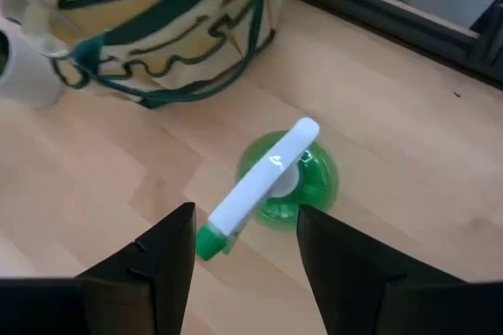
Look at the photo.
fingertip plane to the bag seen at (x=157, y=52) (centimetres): 14.8
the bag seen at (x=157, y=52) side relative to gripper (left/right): left
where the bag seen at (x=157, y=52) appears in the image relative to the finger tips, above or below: above
